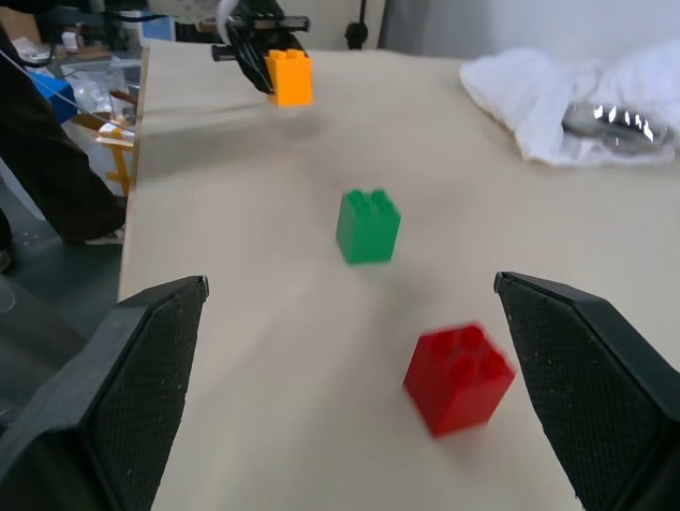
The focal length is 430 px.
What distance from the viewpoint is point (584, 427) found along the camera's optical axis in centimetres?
7.1

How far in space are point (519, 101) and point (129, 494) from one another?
0.567 metres

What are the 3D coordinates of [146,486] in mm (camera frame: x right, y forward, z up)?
(-31, 67, -38)

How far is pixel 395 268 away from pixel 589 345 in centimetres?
21.7

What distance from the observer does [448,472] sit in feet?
0.581

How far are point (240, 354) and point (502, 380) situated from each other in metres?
0.125

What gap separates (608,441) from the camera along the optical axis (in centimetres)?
6.5

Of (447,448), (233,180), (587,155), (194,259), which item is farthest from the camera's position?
(587,155)

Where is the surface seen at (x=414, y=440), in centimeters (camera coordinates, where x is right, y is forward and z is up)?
(3.3, 18.8, -8.2)

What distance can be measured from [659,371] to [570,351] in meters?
0.014

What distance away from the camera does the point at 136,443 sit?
0.064 m

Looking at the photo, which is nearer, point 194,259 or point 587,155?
point 194,259

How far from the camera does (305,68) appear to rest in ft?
1.249

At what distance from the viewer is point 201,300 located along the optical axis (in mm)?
104

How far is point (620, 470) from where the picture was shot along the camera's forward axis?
0.206ft

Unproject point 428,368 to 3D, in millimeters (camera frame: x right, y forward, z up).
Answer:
(38, 183, -49)

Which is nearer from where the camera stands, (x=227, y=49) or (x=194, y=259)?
(x=194, y=259)

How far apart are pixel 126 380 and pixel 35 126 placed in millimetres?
1339

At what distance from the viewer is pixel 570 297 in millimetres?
78

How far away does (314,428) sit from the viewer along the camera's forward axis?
187 millimetres

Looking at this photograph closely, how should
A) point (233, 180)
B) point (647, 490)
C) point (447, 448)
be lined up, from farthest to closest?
point (233, 180) > point (447, 448) > point (647, 490)

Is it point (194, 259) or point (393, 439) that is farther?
point (194, 259)

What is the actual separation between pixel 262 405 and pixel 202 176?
224 millimetres
